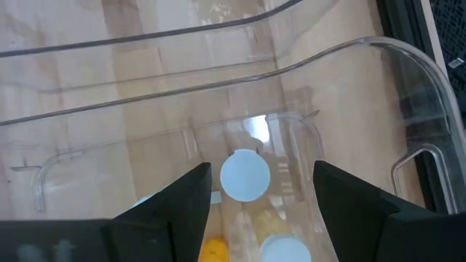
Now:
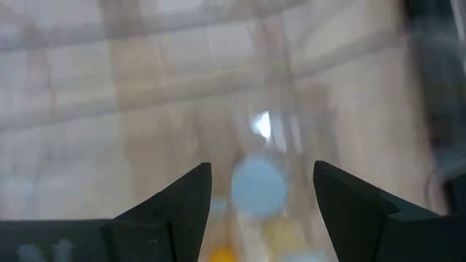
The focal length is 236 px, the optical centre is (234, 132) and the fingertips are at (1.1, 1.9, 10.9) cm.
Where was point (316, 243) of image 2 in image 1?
[300, 229]
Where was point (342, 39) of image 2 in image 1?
[324, 43]
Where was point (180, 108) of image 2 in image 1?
[177, 111]
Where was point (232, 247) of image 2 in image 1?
[226, 235]
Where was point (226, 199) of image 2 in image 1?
[219, 190]
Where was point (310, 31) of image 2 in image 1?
[296, 38]
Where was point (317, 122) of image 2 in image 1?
[303, 123]
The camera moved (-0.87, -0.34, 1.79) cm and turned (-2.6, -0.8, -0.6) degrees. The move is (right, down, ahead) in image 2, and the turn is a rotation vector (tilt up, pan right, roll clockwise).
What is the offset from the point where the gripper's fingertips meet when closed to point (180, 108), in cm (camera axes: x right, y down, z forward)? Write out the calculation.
Match in image 1: (177, 111)
Lens distortion: small
Without the rotation = (177, 111) rotated by (2.6, 0.8, 0.6) degrees = (180, 100)
Disparity in y = 100 - 108 = -8 px, too small to triangulate
Depth by eye ≈ 17.6 cm
Right of the camera = (x - centre x) · depth / focal length = (180 - 234) · 17.6 / 236 = -4.0 cm
Down from the camera = (y - centre y) · depth / focal length = (108 - 132) · 17.6 / 236 = -1.8 cm
Offset = (right, down, depth) - fingertips = (-4.0, -1.8, 17.6) - (1.1, 1.9, 10.9) = (-5.1, -3.7, 6.7) cm
Between the fingers? no
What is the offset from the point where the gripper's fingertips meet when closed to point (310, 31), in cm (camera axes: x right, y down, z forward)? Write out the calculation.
Match in image 1: (296, 38)
Lens distortion: small
Without the rotation = (296, 38) rotated by (2.6, 0.8, 0.6) degrees = (302, 26)
Disparity in x = 302 - 310 = -8 px, too small to triangulate
Depth by eye ≈ 18.2 cm
Right of the camera = (x - centre x) · depth / focal length = (310 - 234) · 18.2 / 236 = 5.9 cm
Down from the camera = (y - centre y) · depth / focal length = (31 - 132) · 18.2 / 236 = -7.8 cm
Offset = (right, down, depth) - fingertips = (5.9, -7.8, 18.2) - (1.1, 1.9, 10.9) = (4.8, -9.7, 7.3) cm
Between the fingers? no
